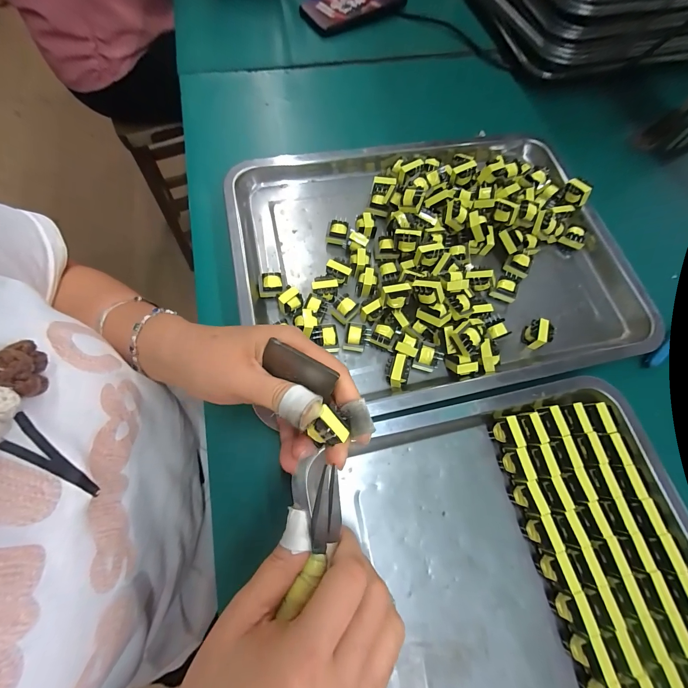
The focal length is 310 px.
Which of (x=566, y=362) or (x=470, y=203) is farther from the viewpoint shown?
(x=470, y=203)

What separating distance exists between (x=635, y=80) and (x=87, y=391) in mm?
722

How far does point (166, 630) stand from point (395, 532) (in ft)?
0.789

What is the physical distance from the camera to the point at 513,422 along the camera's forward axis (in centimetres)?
24.8

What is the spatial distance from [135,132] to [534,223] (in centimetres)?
90.3

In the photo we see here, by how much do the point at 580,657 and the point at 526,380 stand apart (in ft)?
0.619

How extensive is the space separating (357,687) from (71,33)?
979 millimetres

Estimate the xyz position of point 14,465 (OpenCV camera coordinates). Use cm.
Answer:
(-16.3, 6.0, 15.4)

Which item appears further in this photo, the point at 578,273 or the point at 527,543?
the point at 578,273

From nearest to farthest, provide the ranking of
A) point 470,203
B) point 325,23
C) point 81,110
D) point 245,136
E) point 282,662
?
1. point 282,662
2. point 470,203
3. point 245,136
4. point 325,23
5. point 81,110

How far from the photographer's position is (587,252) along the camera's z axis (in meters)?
0.345

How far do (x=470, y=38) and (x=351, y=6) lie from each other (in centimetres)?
18.8

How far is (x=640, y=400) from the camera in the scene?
0.948 feet

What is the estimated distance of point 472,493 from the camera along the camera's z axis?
0.828 ft

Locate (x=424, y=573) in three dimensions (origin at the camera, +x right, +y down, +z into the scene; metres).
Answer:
(0.060, 0.170, 0.230)

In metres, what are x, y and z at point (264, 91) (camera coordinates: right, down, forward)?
(-0.101, -0.323, 0.398)

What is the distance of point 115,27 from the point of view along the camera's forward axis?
23.22 inches

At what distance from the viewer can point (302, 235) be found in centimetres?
32.9

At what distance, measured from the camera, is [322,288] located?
28.8 cm

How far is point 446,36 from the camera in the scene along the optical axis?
468 millimetres

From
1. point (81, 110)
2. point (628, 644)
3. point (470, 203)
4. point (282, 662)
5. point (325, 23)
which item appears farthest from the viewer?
point (81, 110)

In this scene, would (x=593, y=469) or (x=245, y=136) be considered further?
(x=245, y=136)

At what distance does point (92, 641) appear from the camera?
159 mm
